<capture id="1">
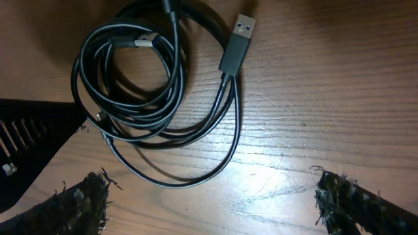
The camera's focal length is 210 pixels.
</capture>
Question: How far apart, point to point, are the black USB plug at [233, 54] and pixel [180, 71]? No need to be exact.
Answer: 4 cm

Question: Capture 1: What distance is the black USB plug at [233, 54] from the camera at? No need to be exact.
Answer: 14 cm

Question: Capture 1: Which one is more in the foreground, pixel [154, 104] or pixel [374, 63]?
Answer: pixel [374, 63]

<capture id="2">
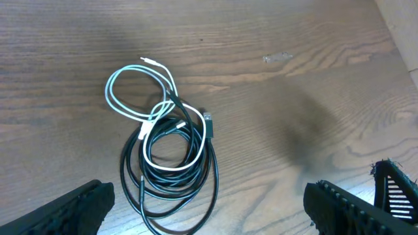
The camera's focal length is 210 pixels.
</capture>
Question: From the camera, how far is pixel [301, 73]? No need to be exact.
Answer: 46 cm

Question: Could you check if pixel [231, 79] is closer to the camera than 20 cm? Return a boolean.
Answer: false

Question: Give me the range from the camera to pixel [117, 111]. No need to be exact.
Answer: 29 cm

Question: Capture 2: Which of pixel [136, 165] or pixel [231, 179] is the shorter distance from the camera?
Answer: pixel [136, 165]

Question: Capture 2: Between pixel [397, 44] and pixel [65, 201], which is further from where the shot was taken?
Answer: pixel [397, 44]

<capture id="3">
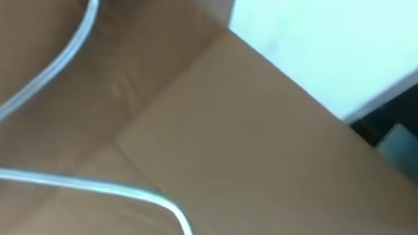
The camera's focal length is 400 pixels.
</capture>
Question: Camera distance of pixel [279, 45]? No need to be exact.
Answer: 91 cm

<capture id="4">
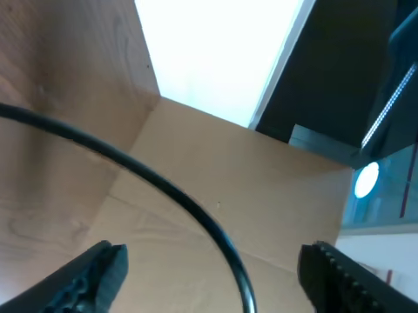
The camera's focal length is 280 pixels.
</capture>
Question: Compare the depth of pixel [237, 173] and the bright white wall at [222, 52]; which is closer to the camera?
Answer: the bright white wall at [222, 52]

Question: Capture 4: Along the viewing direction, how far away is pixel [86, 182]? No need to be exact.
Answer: 79 cm

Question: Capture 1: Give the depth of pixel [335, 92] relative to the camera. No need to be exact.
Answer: 15 cm

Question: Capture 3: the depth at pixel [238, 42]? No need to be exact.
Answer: 102 cm

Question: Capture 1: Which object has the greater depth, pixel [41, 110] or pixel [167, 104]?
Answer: pixel [167, 104]

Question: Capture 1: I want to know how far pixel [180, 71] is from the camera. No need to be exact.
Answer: 17 cm

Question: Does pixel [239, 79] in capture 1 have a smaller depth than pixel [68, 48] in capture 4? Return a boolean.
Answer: true

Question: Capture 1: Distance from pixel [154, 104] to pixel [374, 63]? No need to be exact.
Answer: 16 cm

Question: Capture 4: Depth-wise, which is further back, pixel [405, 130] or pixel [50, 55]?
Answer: pixel [405, 130]

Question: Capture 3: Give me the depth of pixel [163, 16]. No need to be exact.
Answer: 67 cm

